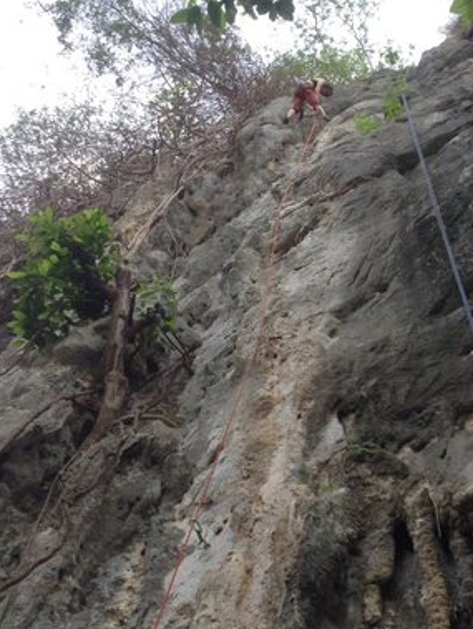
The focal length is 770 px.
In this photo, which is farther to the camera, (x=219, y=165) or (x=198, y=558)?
(x=219, y=165)

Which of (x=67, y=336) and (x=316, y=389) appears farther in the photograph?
(x=67, y=336)

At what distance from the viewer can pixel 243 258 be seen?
6436 mm

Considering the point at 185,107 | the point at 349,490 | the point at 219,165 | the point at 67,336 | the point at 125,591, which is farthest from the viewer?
the point at 185,107

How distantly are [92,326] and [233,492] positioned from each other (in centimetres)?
285

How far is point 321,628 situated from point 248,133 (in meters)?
7.46

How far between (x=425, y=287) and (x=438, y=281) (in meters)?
0.09

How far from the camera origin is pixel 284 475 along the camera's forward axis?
399 cm

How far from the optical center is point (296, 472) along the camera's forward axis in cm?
399

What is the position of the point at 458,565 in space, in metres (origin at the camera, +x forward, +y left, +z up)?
(2.91, -0.86, -0.97)

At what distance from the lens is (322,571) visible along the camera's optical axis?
310cm

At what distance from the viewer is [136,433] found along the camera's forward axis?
16.9ft

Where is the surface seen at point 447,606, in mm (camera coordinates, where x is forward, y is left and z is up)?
(2785, -778, -1079)

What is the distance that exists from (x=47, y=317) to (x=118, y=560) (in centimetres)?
252

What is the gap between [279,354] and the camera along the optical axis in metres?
5.03

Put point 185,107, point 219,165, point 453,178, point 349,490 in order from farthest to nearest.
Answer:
point 185,107 → point 219,165 → point 453,178 → point 349,490

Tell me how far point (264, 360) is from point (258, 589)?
6.10 ft

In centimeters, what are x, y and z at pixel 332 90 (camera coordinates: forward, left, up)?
(995, -126, 293)

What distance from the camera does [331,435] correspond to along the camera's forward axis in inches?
163

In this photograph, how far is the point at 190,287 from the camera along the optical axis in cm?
719

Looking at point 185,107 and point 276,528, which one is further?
point 185,107

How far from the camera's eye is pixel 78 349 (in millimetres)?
6321

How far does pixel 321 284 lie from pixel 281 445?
1548 mm
